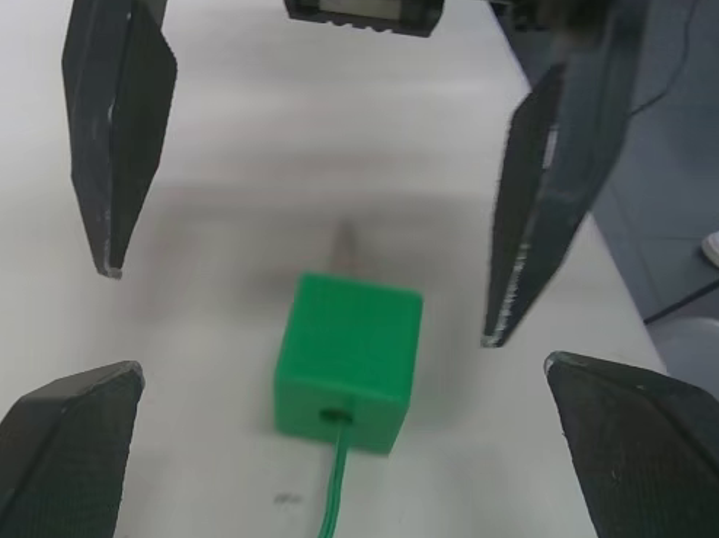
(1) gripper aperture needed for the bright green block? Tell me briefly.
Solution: Looks like 2.7 centimetres.
